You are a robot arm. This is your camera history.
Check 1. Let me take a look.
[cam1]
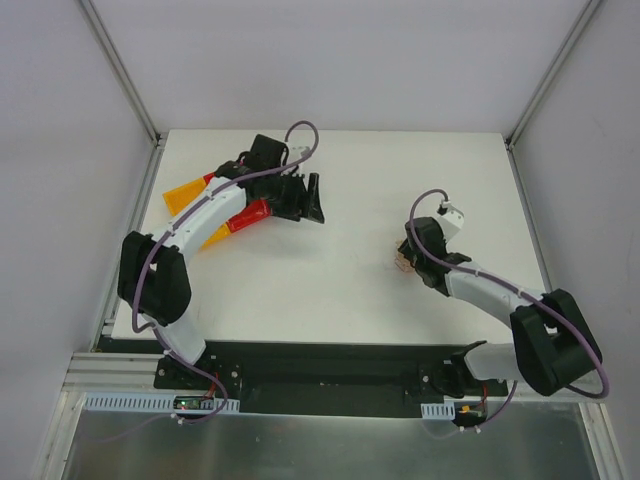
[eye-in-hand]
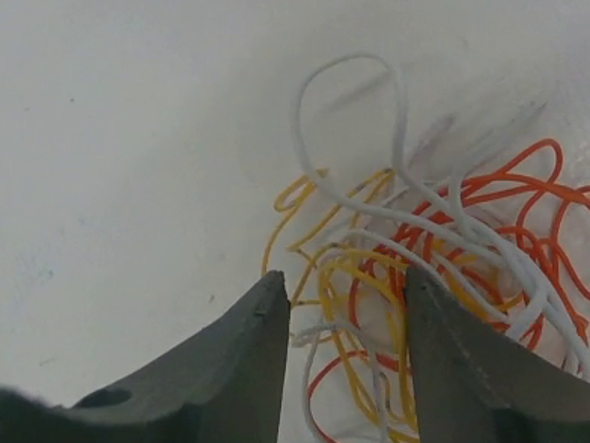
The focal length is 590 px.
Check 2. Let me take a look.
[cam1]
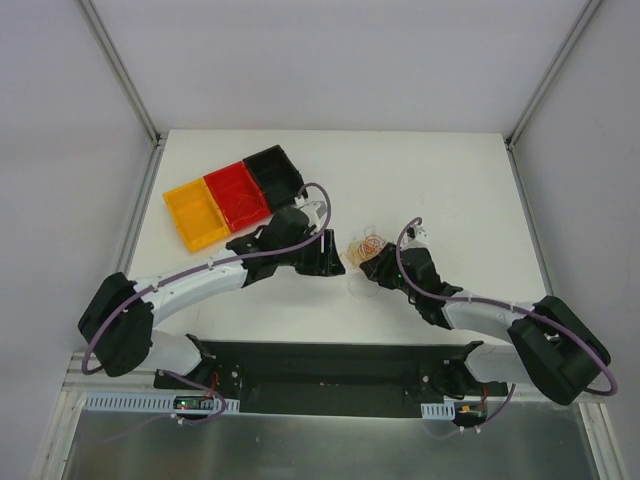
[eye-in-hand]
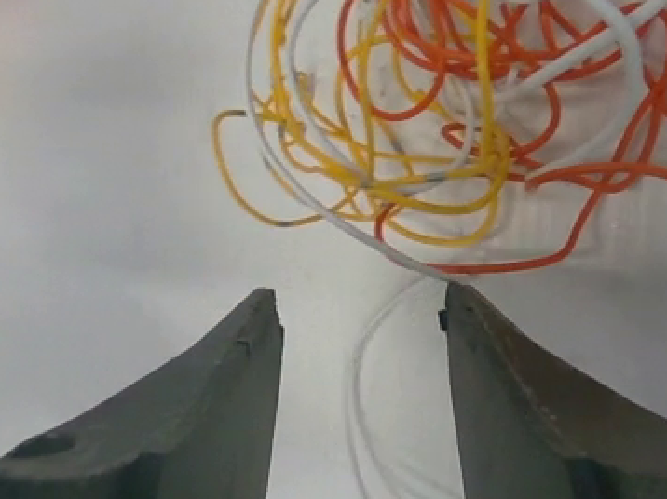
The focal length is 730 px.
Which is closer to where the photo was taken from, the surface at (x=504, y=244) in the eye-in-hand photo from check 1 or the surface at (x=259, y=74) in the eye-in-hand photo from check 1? the surface at (x=504, y=244) in the eye-in-hand photo from check 1
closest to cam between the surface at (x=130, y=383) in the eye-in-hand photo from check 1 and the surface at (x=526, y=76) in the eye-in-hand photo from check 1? the surface at (x=130, y=383) in the eye-in-hand photo from check 1
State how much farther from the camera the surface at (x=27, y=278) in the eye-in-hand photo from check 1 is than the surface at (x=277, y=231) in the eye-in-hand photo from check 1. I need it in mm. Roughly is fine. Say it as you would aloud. forty-eight millimetres
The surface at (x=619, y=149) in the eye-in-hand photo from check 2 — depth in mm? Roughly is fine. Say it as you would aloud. one hundred fifty-seven millimetres
